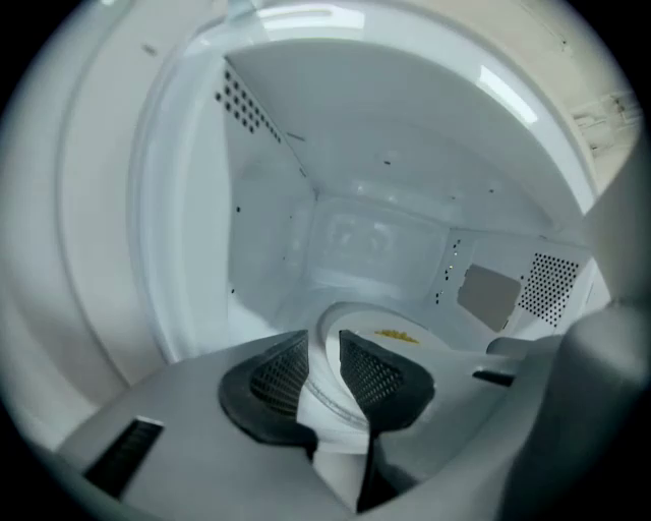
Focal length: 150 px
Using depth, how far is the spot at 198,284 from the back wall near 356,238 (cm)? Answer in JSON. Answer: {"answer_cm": 27}
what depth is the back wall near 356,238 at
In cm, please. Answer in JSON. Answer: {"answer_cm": 29}
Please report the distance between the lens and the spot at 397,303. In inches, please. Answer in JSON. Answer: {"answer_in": 11}
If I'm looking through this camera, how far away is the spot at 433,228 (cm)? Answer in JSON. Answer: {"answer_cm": 27}
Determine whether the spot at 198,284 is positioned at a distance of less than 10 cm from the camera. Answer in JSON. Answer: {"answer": true}
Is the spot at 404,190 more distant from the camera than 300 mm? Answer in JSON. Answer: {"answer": false}
